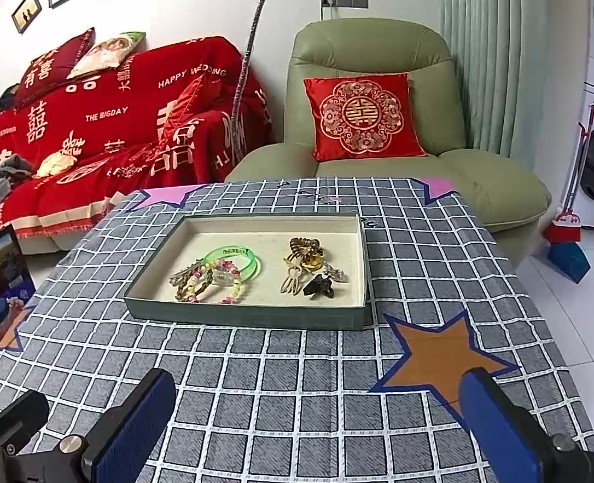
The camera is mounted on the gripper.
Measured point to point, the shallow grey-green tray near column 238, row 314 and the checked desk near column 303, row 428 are 14.6 centimeters apart.
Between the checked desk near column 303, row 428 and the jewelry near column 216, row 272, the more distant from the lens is the jewelry.
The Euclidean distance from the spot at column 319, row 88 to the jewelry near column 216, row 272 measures 106.0 centimeters.
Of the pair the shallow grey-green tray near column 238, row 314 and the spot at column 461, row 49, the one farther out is the spot at column 461, row 49.
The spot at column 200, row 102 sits 124.6 centimeters from the camera.
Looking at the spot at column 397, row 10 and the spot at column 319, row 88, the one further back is the spot at column 397, row 10.
